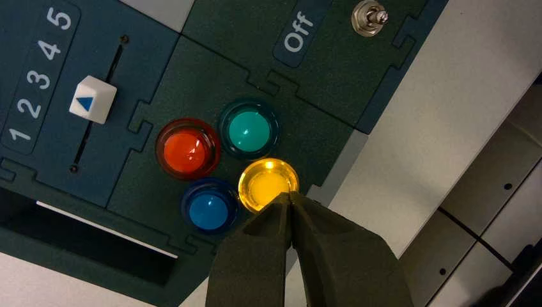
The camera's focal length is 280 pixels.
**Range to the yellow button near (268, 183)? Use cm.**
14.6 centimetres

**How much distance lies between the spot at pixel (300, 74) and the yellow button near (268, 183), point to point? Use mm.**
58 millimetres

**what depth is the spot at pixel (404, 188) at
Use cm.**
25.5 centimetres

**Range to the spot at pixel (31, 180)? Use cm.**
14.0 centimetres

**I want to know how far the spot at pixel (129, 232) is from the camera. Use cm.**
15.1 centimetres

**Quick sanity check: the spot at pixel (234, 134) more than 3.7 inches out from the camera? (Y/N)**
Y

